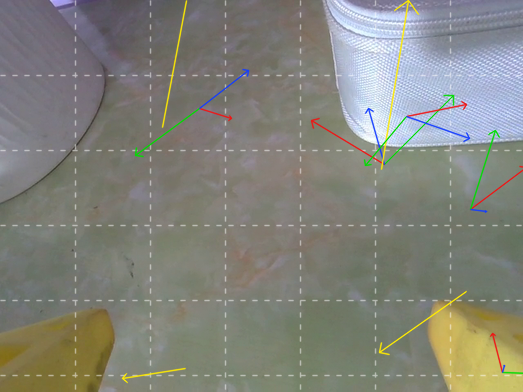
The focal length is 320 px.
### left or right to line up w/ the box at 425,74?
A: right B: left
A

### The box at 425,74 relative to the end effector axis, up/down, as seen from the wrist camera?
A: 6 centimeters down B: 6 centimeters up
B

